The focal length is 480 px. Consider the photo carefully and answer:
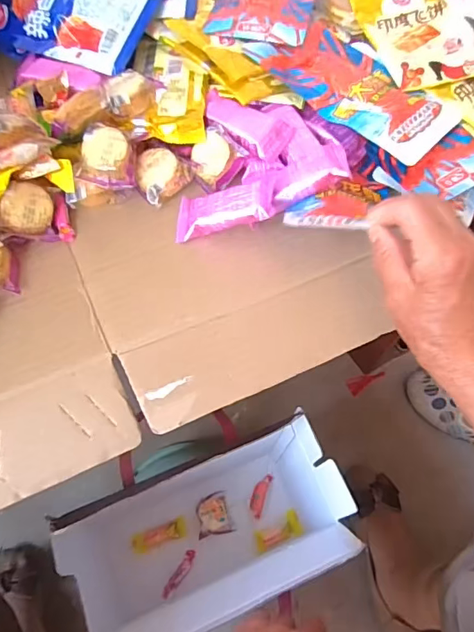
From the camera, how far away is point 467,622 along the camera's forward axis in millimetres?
396

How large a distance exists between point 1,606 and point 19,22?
0.623m

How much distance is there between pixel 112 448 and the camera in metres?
0.362

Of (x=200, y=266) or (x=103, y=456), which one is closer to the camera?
(x=103, y=456)

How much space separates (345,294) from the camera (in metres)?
0.400

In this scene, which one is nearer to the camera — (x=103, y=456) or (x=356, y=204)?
(x=103, y=456)

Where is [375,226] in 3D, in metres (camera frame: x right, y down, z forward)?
(0.100, -0.065, 0.346)

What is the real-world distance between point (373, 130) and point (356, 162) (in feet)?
0.103

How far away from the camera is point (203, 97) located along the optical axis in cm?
44.5

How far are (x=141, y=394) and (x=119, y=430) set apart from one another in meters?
0.034

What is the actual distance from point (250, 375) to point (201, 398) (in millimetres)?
42

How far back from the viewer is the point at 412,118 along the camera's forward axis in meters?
0.434

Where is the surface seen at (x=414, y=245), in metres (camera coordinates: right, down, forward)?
(0.116, -0.047, 0.313)

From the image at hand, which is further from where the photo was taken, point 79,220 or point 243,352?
point 79,220

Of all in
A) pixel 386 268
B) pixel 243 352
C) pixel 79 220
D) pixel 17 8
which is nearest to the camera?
pixel 386 268

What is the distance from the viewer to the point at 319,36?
0.484 meters

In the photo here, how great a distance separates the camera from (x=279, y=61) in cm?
46.1

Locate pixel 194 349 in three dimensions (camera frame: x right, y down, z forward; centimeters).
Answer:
(-3.4, 2.7, 37.7)

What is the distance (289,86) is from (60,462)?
38.5cm

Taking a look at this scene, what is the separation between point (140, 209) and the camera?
16.91 inches

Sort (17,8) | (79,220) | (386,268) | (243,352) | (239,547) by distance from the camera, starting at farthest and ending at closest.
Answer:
(239,547) → (17,8) → (79,220) → (243,352) → (386,268)

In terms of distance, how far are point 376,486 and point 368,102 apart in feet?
1.871

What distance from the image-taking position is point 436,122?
0.439 meters
